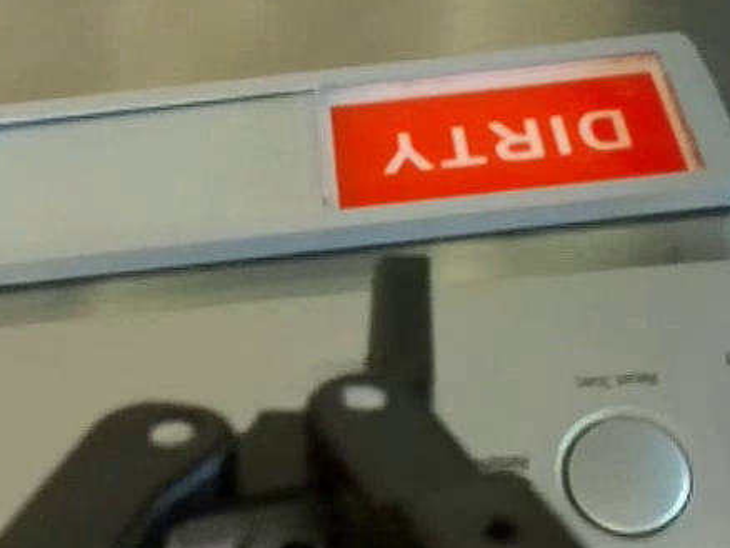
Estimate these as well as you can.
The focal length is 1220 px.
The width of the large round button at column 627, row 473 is 21 millimeters.
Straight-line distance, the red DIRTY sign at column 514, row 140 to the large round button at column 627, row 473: 87 millimeters.
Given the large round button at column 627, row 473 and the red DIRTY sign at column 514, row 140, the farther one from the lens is the red DIRTY sign.
